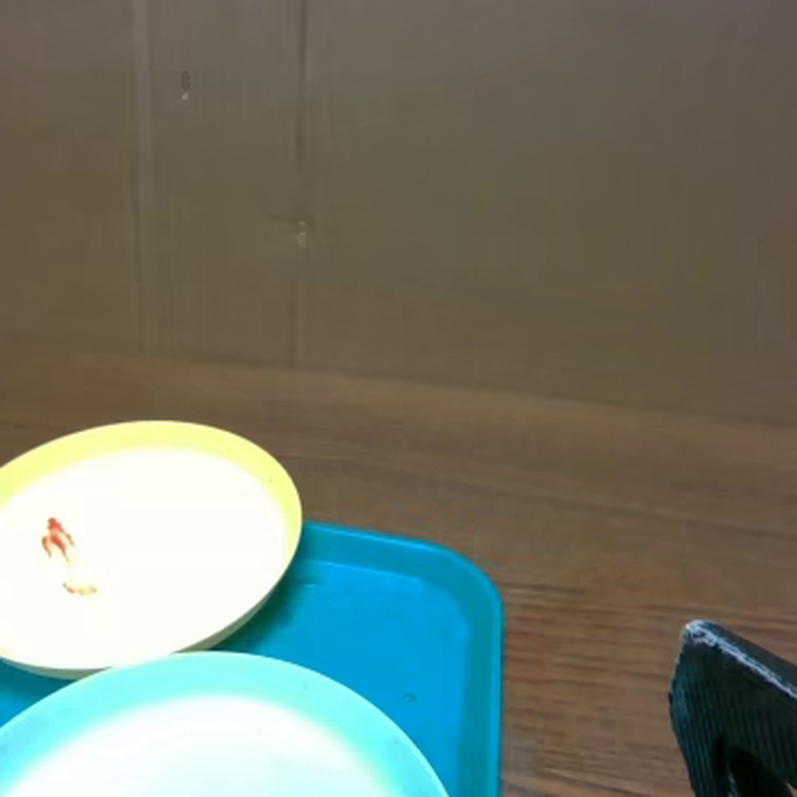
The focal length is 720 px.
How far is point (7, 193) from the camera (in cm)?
65.9
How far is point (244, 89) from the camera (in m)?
0.58
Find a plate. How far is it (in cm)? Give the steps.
Pixel: (195, 722)
Edge pixels: (7, 725), (395, 725)
Size in pixels = 395 − 7 = 388 px
True size ≈ 14.5 cm
Distance from the camera = focal length × true size / size in pixels = 720 × 14.5 / 388 = 26.9 cm
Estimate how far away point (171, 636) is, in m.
0.34
